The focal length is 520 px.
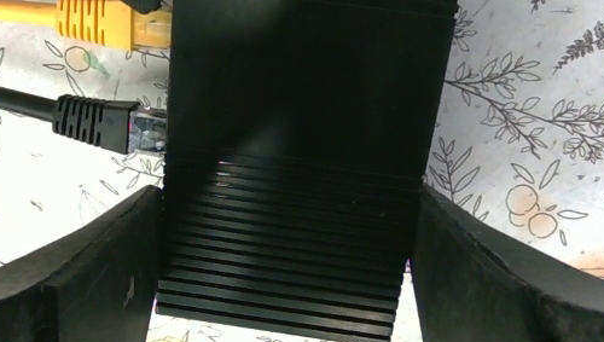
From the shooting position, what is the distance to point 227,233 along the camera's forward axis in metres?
0.136

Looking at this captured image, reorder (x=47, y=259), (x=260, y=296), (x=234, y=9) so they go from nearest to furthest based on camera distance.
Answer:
(x=47, y=259), (x=234, y=9), (x=260, y=296)

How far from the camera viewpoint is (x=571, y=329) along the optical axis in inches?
2.50

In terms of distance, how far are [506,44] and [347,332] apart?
0.294 feet

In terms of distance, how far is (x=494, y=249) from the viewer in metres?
0.096

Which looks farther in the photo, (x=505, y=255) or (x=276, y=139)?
(x=276, y=139)

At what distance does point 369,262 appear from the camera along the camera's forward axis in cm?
13.7

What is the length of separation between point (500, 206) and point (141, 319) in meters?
0.105

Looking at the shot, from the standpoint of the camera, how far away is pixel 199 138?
128 millimetres

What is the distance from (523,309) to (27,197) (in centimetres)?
16.1

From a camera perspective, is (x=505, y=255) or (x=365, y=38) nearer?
(x=505, y=255)

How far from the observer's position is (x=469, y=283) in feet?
0.323

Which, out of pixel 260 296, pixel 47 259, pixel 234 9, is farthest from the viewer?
pixel 260 296

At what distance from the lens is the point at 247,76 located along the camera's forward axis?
0.402ft

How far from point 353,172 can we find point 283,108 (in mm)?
23

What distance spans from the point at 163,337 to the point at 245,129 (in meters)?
0.100

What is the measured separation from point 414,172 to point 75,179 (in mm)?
111

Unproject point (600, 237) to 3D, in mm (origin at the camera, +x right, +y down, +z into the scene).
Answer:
(89, 19, 158)

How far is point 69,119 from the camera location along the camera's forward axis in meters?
0.138

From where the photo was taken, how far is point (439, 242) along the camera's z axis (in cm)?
11.6

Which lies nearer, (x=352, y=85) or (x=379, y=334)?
(x=352, y=85)

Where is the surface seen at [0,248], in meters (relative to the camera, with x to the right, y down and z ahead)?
(-0.108, 0.027, 0.185)

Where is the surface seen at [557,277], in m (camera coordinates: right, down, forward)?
(0.040, 0.016, 0.084)
